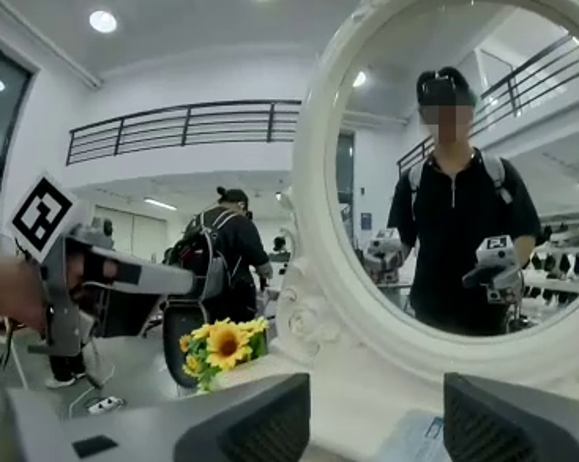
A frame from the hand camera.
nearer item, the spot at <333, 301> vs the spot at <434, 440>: spot at <434, 440>
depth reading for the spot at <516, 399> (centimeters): 3.8
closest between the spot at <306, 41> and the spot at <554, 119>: spot at <554, 119>
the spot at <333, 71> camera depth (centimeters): 39.9
